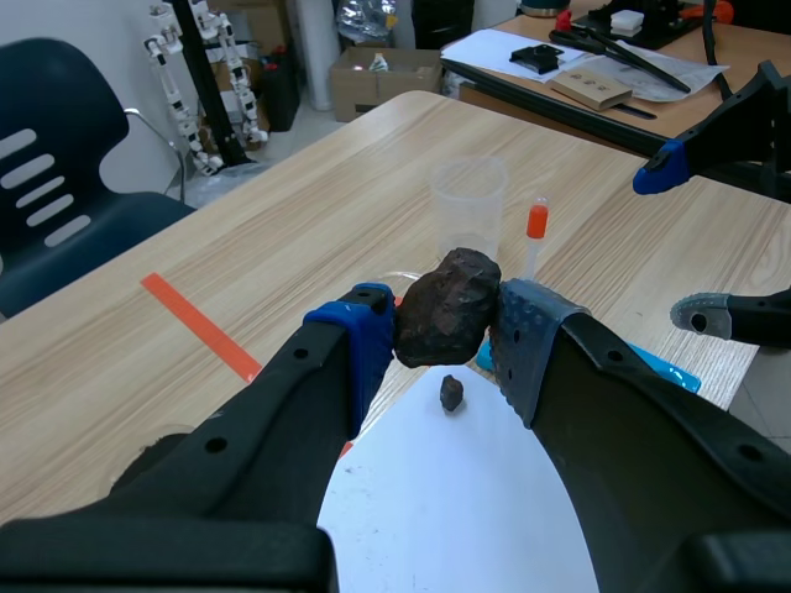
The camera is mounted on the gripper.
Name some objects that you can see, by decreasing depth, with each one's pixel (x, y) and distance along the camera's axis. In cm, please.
- cardboard box: [356, 92], 210.2 cm
- white robot figure: [210, 26], 162.6 cm
- dark blue chair: [59, 117], 95.9 cm
- white paper sheet: [492, 50], 95.6 cm
- white paper sheet: [644, 85], 79.6 cm
- cardboard box: [597, 92], 77.0 cm
- clear plastic cup: [467, 192], 50.2 cm
- small dark stone: [451, 389], 38.4 cm
- white paper sheet: [449, 491], 35.0 cm
- orange-capped tube: [538, 215], 32.1 cm
- blue plastic object: [675, 172], 28.6 cm
- blue plastic object: [370, 332], 12.4 cm

